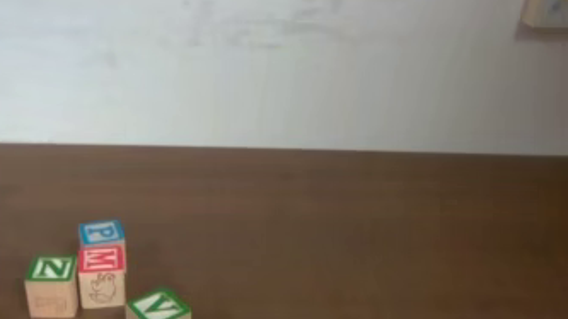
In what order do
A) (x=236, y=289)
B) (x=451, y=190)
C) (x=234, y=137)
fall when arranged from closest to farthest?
(x=236, y=289)
(x=451, y=190)
(x=234, y=137)

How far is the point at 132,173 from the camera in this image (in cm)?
55.1

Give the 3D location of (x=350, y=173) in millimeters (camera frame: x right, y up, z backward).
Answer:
(66, -15, -599)

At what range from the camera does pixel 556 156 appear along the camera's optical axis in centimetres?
69.5

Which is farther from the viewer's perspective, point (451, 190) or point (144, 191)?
point (451, 190)

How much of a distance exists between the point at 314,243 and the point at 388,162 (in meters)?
0.20

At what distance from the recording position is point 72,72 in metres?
0.57

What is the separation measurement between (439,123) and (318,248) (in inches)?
10.56

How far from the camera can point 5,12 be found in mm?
535

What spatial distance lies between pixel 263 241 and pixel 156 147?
0.719 ft

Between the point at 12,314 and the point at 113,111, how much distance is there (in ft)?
0.98

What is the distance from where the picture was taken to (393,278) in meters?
0.43

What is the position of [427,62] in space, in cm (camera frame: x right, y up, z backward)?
(14.5, 10.0, -62.6)

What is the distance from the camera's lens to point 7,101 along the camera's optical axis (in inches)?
22.47

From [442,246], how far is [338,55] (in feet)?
0.76

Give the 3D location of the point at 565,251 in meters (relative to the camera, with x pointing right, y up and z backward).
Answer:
(0.228, -0.078, -0.494)

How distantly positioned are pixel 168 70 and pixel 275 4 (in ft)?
0.42

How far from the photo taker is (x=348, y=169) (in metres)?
0.60

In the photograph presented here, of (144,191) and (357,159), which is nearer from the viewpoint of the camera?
(144,191)

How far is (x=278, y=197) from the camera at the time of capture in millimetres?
534

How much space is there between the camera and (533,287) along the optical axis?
0.44 metres

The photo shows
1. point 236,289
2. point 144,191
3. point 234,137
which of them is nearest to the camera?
point 236,289

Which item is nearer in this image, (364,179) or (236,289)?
(236,289)
